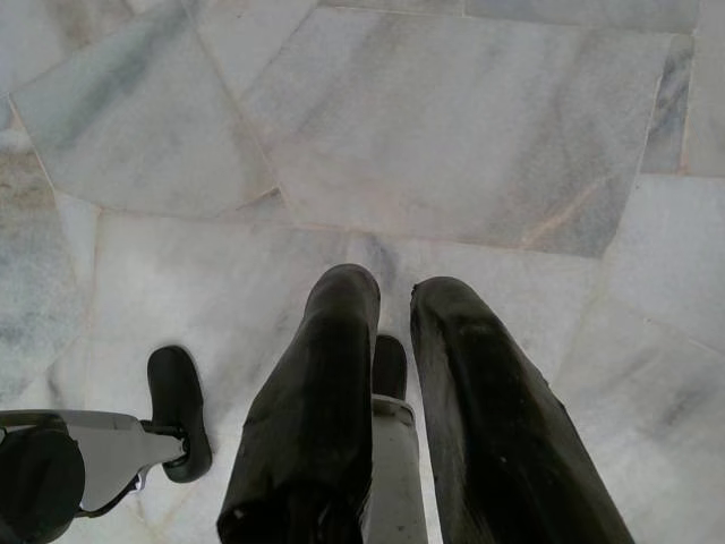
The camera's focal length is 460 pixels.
Operator: From the camera, how far is the spot at [20, 34] in centimetres? Format: JSON
Robot: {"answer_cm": 69.3}
Operator: Distance from the spot at [697, 396] to the spot at [20, 34] in centimetres? Format: JSON
Robot: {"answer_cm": 111.4}
Operator: The spot at [467, 58] and the spot at [644, 169]: distance in centimetres? Format: JSON
Robot: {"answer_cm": 29.3}
